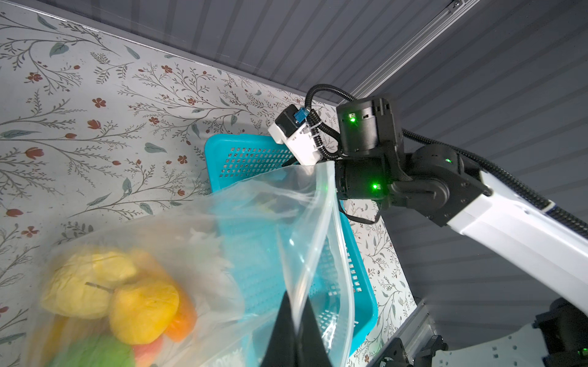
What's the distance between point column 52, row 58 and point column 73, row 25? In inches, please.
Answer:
Somewhere around 3.1 inches.
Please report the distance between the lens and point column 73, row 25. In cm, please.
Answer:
34.6 centimeters from the camera.
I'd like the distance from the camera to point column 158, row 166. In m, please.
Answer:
Estimated at 0.347 meters.
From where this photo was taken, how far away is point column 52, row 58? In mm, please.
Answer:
Approximately 312 millimeters.
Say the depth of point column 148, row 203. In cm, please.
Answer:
It's about 31.9 centimeters away.
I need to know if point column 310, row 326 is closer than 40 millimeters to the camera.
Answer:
no
